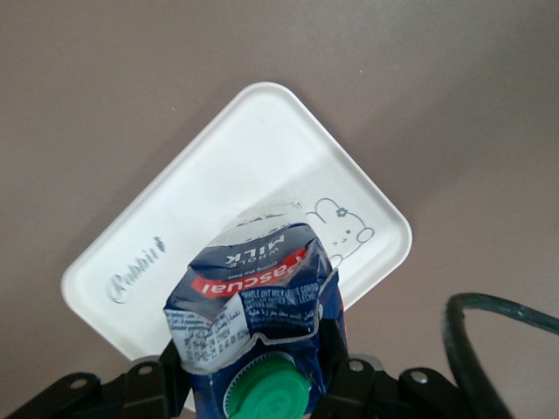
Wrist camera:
Can you measure the point at x=254, y=320 to the point at x=491, y=182, in cm? Format: JSON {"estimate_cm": 28.6}
So how far away from us is the point at x=329, y=221 in this picture, in cm? Format: JSON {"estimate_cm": 32.4}
Depth of the point at x=534, y=237 from the viewer, in cm? Format: JSON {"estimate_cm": 33.1}
How much distance separates the camera from the point at x=254, y=320, in cm? Format: JSON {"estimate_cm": 14.3}
Tell me the distance between the point at x=329, y=221 and the point at x=74, y=240. Give it in cm. Format: JSON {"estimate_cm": 25.3}
Guess how far the point at x=491, y=182 is from the lens. Give it in cm. Format: JSON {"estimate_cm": 32.0}
